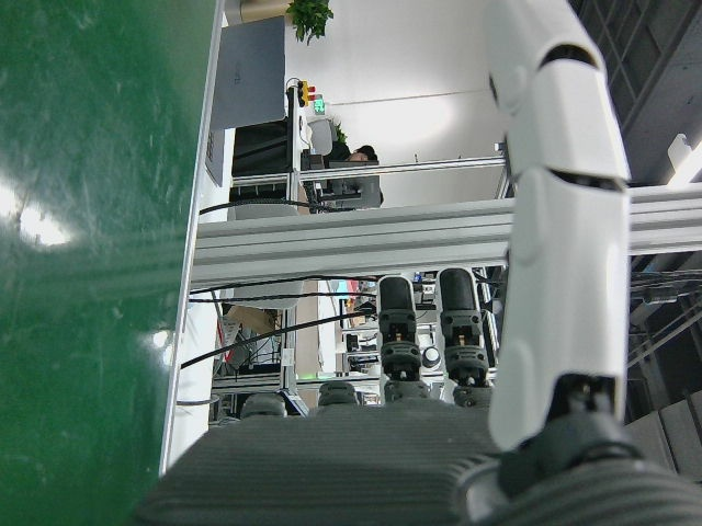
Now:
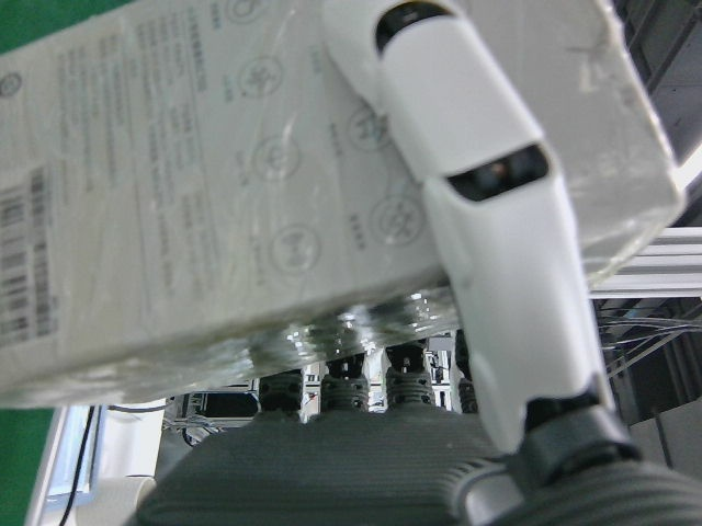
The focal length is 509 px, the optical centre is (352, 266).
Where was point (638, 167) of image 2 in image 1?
out of view
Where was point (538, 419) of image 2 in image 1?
on the gripper
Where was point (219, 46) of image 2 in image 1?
out of view
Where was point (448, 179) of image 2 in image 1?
moved
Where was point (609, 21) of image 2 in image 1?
out of view
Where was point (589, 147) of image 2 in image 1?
out of view
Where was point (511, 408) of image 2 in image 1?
moved
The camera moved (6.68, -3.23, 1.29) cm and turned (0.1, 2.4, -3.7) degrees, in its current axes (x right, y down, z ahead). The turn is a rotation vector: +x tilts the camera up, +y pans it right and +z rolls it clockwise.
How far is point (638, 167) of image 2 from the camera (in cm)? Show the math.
Match in image 1: out of view, so can't triangulate
Depth ≈ 13.2 cm
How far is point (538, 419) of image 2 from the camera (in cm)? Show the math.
Match in image 1: it moves with the camera, so can't triangulate
Depth ≈ 10.9 cm
